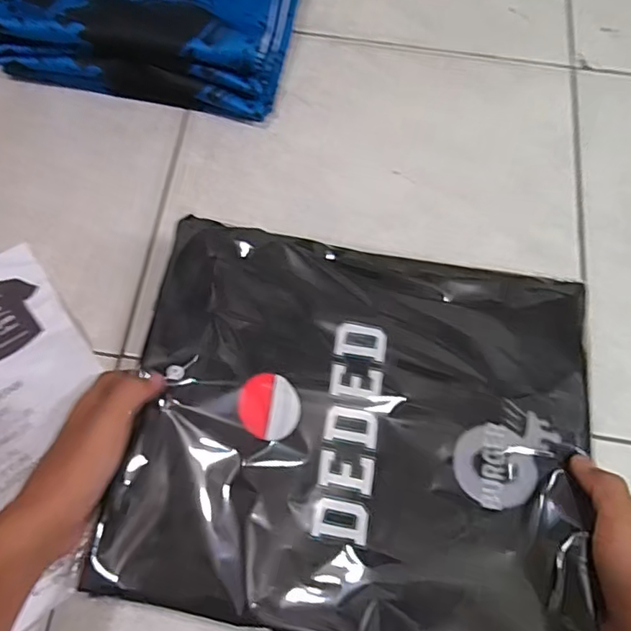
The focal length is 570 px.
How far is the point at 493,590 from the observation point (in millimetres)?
377

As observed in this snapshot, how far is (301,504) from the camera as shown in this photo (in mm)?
388

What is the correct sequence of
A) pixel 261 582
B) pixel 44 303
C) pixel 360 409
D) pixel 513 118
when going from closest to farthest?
pixel 261 582 < pixel 360 409 < pixel 44 303 < pixel 513 118

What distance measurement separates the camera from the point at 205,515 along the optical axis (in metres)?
0.367

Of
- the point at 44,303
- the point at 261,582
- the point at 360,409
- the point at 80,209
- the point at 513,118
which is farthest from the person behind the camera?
the point at 513,118

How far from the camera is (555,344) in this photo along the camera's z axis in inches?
17.32

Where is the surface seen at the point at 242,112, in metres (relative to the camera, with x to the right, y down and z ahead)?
(-0.076, -0.206, 0.568)

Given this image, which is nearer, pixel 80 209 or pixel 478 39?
pixel 80 209

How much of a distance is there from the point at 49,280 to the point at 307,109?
31.3 centimetres

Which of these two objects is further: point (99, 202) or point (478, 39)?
point (478, 39)

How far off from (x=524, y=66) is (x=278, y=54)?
270 millimetres

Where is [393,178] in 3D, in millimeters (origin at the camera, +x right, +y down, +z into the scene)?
(75, -136, 573)

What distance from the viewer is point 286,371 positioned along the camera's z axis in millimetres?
421

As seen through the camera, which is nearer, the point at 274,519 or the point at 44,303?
the point at 274,519

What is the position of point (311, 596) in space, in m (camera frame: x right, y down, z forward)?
(-0.004, 0.178, 0.366)

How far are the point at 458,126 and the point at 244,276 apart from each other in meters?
0.309

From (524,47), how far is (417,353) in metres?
0.422

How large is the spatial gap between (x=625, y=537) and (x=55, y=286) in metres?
0.463

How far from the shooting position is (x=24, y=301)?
0.478m

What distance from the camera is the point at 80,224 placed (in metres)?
0.527

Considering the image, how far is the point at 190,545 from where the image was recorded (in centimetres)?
36.0

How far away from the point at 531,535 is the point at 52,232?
470 millimetres

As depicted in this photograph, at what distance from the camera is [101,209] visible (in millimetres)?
535
